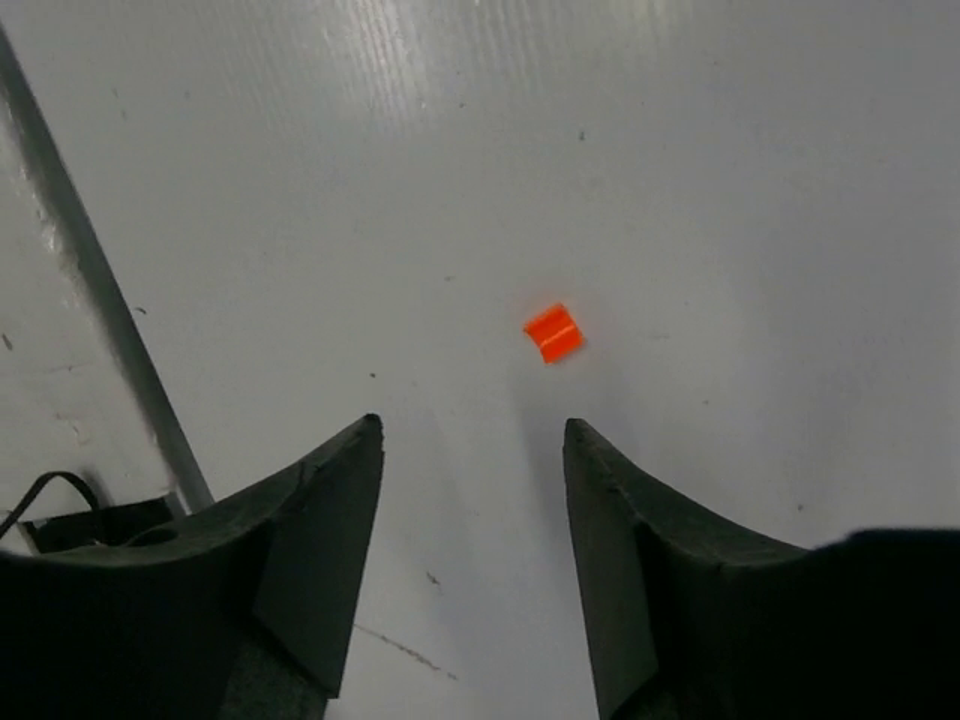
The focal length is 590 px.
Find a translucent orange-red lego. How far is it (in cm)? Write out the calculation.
Position in the image: (555, 330)
Opposite edges: (541, 313), (568, 355)
Size in pixels = √((568 − 541)² + (355 − 313)²) = 50 px
Real size ≈ 1.8 cm
Distance = focal length × real size ÷ size in pixels = 590 × 1.8 ÷ 50 = 21.2 cm
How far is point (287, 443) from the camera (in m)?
0.25
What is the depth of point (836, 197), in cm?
18.9
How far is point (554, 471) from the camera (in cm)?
23.7
